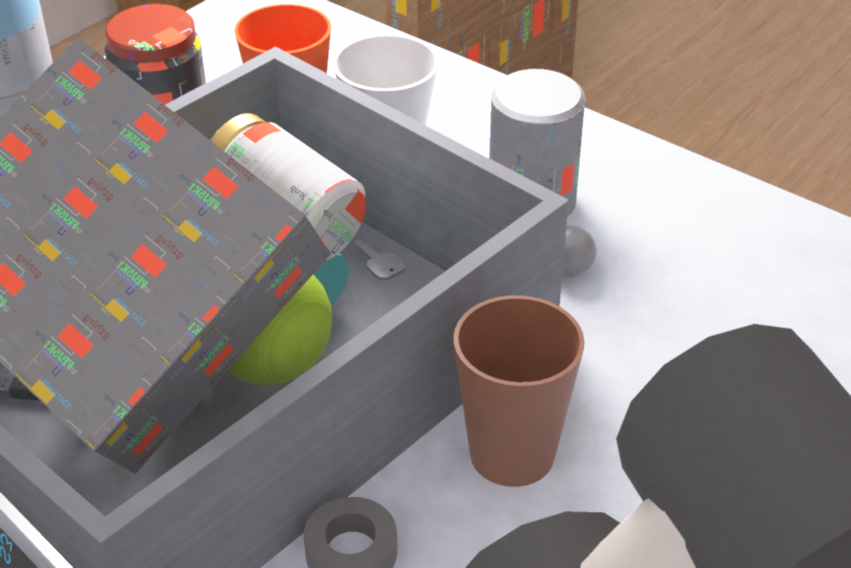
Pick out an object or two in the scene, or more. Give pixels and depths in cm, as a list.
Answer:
- can [539, 129]: 102.3 cm
- cup [513, 410]: 82.4 cm

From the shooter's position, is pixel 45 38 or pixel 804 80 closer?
pixel 45 38

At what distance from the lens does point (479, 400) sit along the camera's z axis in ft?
2.731

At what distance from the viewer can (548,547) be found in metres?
0.551

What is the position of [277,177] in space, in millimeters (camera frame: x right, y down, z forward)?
(-103, -74, 926)

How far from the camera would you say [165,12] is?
1.151 meters

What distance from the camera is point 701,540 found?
1.618ft

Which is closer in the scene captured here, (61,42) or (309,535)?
(309,535)

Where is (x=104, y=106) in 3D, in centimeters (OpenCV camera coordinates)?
(-20.2, -11.2, 83.6)

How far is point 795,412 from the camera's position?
0.493 meters

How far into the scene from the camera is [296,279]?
0.823 meters

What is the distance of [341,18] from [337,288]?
1.454 feet

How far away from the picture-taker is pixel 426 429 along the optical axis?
0.921 meters

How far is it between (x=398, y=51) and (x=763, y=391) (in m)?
0.732

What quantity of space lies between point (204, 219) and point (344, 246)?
186 mm

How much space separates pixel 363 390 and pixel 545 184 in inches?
11.77

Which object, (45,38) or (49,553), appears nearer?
(49,553)

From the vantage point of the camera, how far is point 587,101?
2.853 metres
